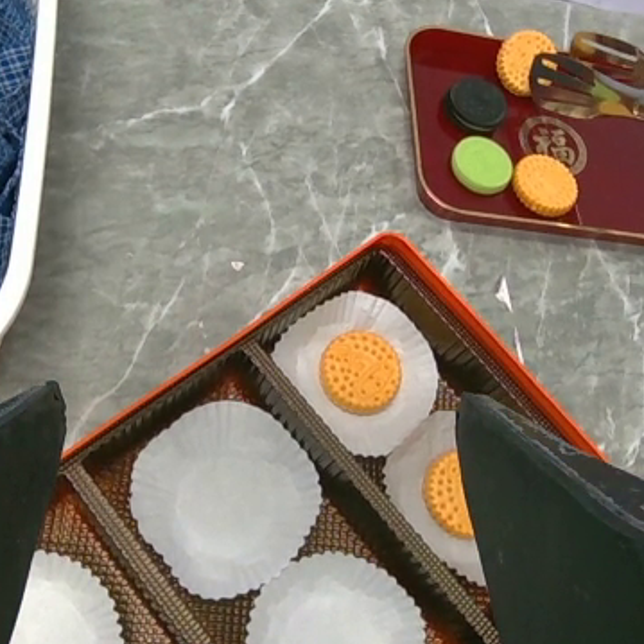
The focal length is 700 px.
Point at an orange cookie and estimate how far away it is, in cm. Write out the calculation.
Position in the image: (524, 60)
Edge pixels: (505, 87), (537, 31)
Size in the image = sqrt((537 - 505)^2 + (87 - 31)^2) = 64 px
True size ≈ 4.9 cm
Distance = focal length * true size / size in the image = 700 * 4.9 / 64 = 53.6 cm
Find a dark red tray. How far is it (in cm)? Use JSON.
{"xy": [630, 194], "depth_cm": 52.0}
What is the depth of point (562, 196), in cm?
48.9
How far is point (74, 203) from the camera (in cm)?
42.2
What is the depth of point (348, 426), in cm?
39.1
